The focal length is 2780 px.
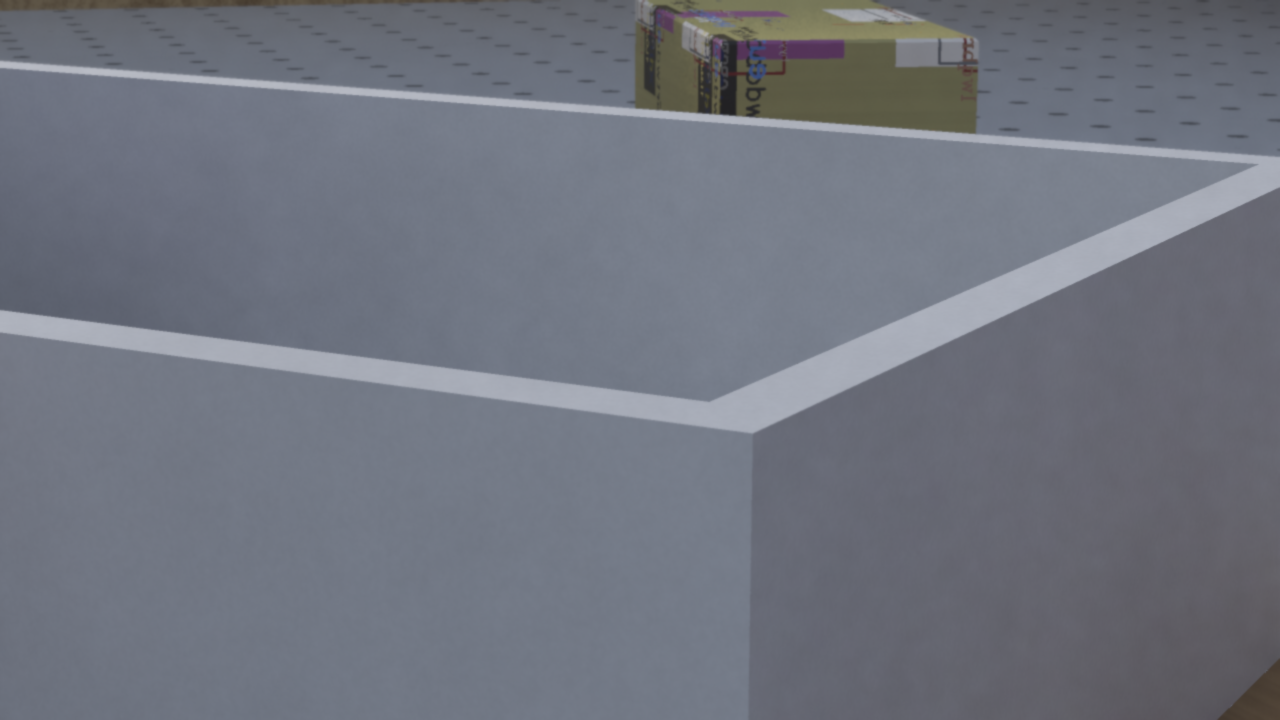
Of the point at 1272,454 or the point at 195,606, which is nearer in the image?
the point at 195,606

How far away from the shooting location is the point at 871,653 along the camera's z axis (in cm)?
28.2

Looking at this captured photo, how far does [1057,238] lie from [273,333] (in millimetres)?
155

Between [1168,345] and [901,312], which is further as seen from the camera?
[901,312]

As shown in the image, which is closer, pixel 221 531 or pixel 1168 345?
pixel 221 531

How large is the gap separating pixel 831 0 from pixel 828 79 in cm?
10.8

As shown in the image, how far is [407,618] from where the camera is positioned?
274 millimetres

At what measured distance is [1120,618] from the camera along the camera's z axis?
353 millimetres

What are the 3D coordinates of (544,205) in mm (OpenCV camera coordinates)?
(-17, -27, 482)

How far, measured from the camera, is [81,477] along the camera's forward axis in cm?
29.1

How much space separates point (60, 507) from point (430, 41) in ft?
3.44

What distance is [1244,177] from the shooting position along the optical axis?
0.41 meters

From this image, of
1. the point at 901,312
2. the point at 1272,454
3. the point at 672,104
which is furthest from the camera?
the point at 672,104

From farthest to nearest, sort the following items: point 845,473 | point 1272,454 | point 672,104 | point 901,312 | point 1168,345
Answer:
point 672,104 > point 901,312 > point 1272,454 > point 1168,345 > point 845,473

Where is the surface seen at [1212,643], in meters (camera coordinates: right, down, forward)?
(0.081, 0.040, 0.392)

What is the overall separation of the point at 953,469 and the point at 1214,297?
0.09 meters

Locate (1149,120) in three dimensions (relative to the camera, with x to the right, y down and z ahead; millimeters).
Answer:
(194, -91, 1057)

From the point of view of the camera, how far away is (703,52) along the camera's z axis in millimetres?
676

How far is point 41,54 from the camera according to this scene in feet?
4.13

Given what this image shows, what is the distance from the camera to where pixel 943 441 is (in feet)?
0.96

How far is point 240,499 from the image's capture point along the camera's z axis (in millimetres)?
281

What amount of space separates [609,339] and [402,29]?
0.92 meters

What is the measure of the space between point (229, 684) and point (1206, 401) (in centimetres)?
15.2
